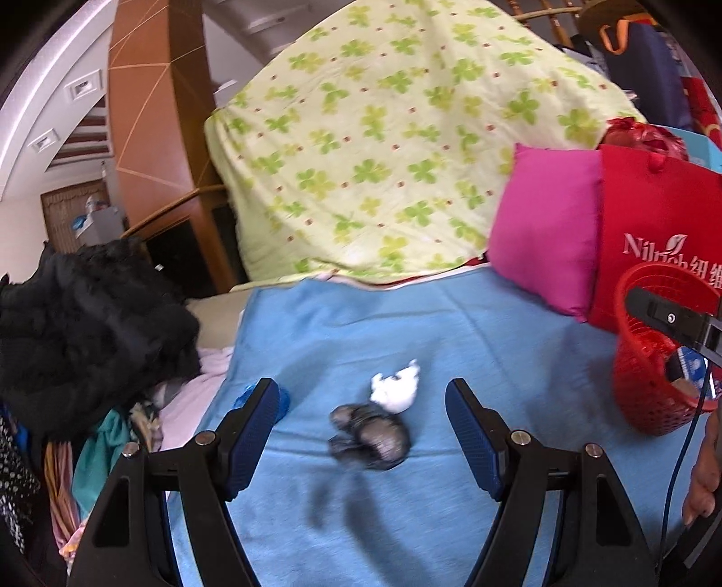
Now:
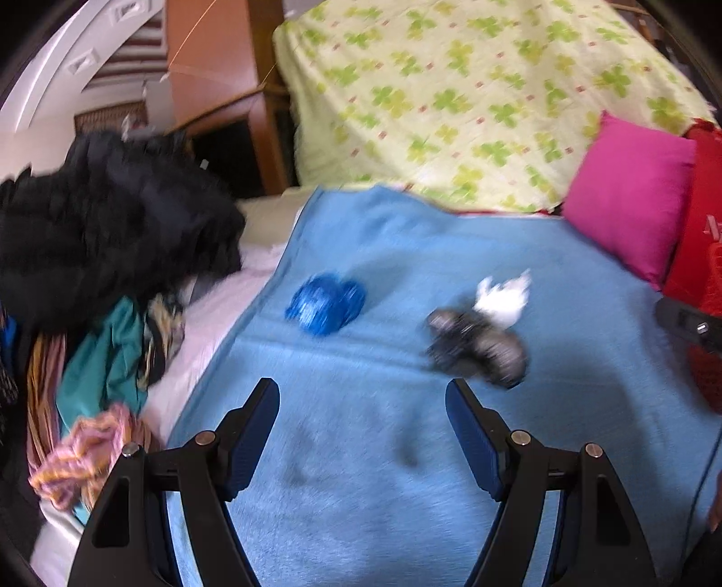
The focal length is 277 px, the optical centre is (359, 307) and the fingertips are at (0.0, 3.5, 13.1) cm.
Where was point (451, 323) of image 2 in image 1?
[346, 420]
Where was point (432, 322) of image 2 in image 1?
[333, 419]
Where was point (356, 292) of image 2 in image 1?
[283, 395]
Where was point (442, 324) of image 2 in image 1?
[339, 421]
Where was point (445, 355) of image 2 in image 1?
[341, 446]
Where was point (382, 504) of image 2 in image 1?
[300, 552]
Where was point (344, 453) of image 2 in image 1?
[275, 520]
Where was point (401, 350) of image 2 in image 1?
[315, 441]
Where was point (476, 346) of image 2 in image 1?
[361, 438]
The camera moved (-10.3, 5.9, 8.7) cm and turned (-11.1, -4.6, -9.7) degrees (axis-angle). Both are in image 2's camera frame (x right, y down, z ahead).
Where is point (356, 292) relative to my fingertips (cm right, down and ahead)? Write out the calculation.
Same point in image 1: (283, 395)
Lens distortion: too large to triangulate
Depth by eye ≈ 33.1 cm
Right of the camera = (x − centre x) × depth / focal length = (356 − 359) × 33.1 / 277 = -0.4 cm
Down from the camera = (y − centre y) × depth / focal length = (292 − 307) × 33.1 / 277 = -1.8 cm
From the fingertips = (right, down, depth) − fingertips = (-0.4, -1.8, 33.1) − (0.0, 3.5, 13.1) = (-0.4, -5.3, 20.0) cm
If I closed now, would that point be between the fingertips? no
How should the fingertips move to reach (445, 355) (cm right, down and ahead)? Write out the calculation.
Same point in image 1: (341, 446)
Lens distortion: too large to triangulate
Depth by eye ≈ 25.3 cm
Right of the camera ≈ 8.2 cm
Down from the camera ≈ 4.6 cm
From the fingertips = (right, down, depth) − fingertips = (8.2, 4.6, 25.3) − (0.0, 3.5, 13.1) = (8.2, 1.1, 12.2) cm
If I closed now, would that point be between the fingertips? no
